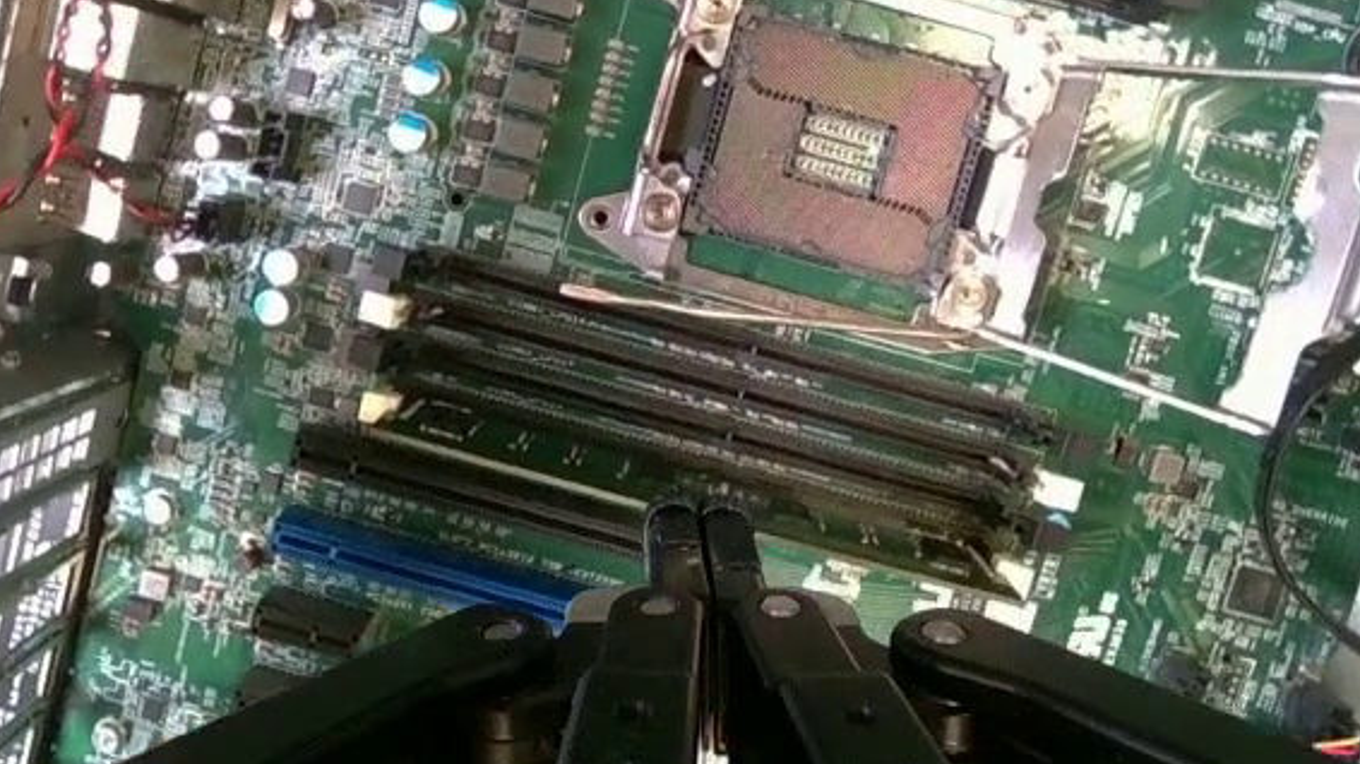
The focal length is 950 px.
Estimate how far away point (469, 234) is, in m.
0.214
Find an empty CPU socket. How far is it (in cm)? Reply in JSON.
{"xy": [834, 154], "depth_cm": 20.9}
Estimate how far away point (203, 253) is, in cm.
21.6
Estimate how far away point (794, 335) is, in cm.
21.3
